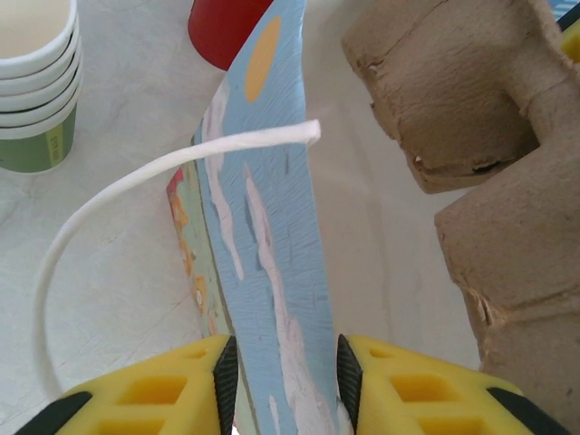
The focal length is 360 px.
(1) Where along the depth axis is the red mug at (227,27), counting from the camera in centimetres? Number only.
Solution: 35.0
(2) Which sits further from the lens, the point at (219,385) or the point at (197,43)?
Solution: point at (197,43)
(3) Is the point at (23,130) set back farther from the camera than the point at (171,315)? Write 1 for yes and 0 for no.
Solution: 0
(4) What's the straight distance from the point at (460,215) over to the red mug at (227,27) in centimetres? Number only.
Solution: 32.9
